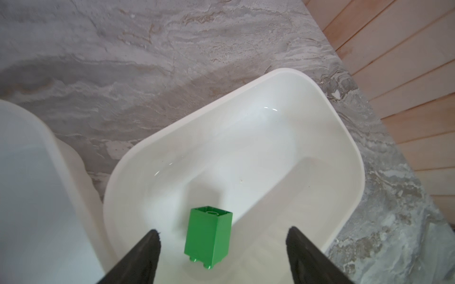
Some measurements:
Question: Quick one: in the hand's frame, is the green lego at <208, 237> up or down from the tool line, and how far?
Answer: Down: 4.5 cm

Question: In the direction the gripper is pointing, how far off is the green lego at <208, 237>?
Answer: 3.3 cm

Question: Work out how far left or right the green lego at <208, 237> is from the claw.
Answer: Left: 1.2 cm

